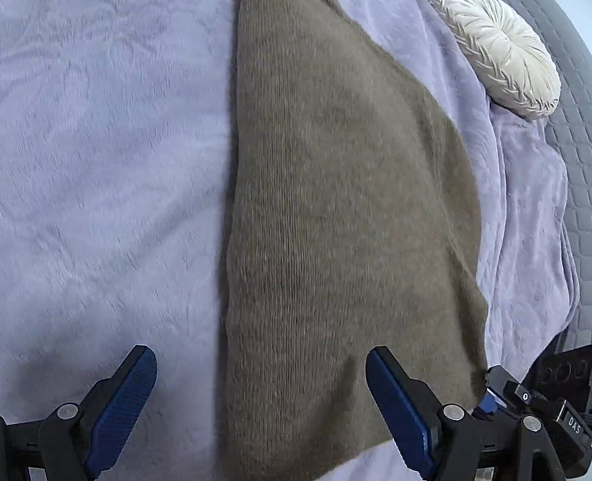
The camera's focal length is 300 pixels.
Locate the folded brown sweater with one point. Write "none" for anything that's not in the picture.
(336, 207)
